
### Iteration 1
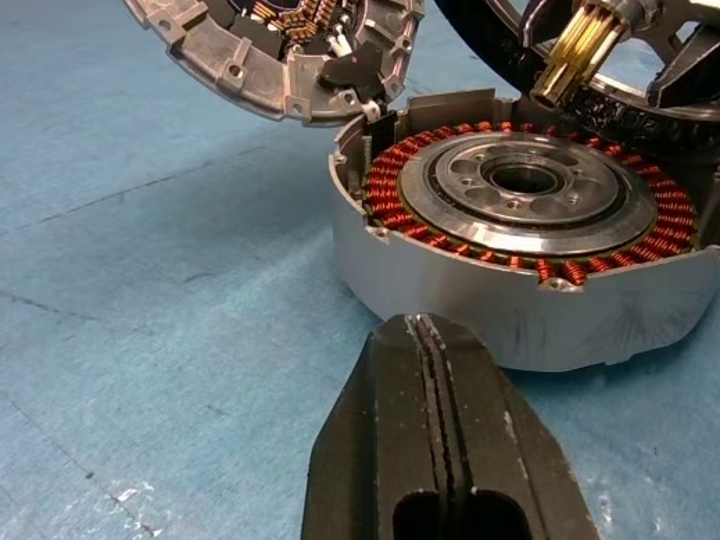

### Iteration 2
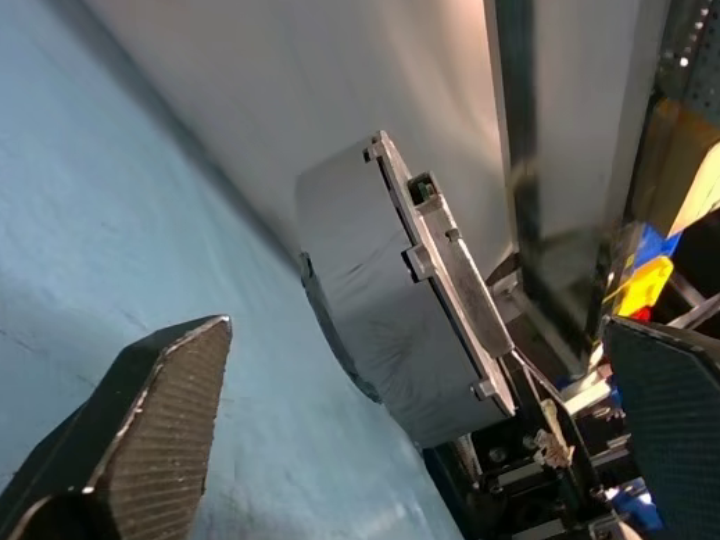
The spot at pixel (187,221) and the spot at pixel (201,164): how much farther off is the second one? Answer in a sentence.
The spot at pixel (201,164) is farther by 0.167 metres.
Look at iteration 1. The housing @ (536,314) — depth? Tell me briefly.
Depth: 0.100 metres.
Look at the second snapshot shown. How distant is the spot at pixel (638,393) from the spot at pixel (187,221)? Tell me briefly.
Best guess: 0.372 metres.
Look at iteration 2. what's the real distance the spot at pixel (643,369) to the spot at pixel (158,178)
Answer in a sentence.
It's about 0.380 metres.
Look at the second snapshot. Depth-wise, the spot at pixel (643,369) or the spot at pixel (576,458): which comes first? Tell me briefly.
Looks like the spot at pixel (643,369).
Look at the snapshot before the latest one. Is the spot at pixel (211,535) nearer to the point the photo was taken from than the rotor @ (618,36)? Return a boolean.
true
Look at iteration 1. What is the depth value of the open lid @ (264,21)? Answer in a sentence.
That's 0.150 metres.
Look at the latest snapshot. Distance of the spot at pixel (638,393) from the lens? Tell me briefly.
Close to 0.094 metres.
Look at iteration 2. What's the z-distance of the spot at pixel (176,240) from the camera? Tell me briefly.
Roughly 0.364 metres from the viewpoint.
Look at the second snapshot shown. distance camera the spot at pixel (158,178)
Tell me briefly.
0.407 metres, roughly.
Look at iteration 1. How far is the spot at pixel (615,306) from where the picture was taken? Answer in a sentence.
The spot at pixel (615,306) sits about 0.100 metres away.
